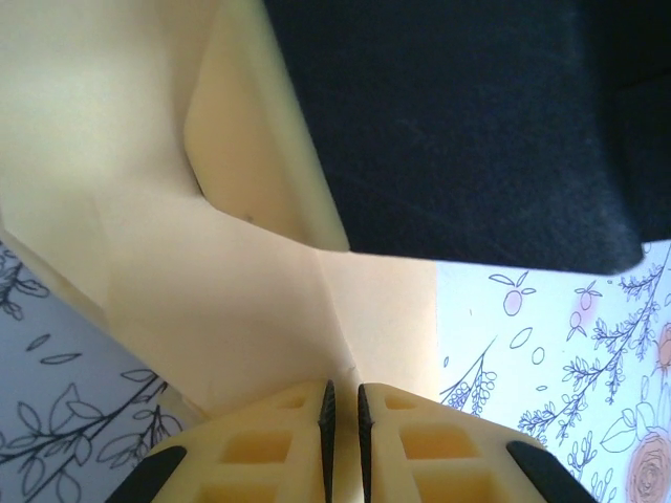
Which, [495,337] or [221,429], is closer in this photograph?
[221,429]

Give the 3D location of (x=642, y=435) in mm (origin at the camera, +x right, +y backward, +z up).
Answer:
(127, -169, -77)

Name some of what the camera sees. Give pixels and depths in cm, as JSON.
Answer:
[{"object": "paper", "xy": [211, 262], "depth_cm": 8.3}]

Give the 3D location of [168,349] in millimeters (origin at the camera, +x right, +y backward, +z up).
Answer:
(-33, -80, -19)

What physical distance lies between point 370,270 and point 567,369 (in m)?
0.091

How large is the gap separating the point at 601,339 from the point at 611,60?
14.4 centimetres

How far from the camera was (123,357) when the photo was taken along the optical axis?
76 mm

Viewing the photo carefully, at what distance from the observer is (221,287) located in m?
0.084

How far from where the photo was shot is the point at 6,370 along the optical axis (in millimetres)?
68

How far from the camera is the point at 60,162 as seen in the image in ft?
0.232

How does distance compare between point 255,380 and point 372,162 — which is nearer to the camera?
point 372,162

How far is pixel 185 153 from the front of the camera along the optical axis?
0.081 meters

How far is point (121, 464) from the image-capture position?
0.076 m

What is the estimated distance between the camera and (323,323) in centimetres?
9.6

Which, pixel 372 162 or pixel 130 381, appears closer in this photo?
pixel 372 162

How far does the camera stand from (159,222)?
0.258ft

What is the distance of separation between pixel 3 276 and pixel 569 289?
15.7cm

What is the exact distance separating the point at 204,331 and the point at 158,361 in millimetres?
10
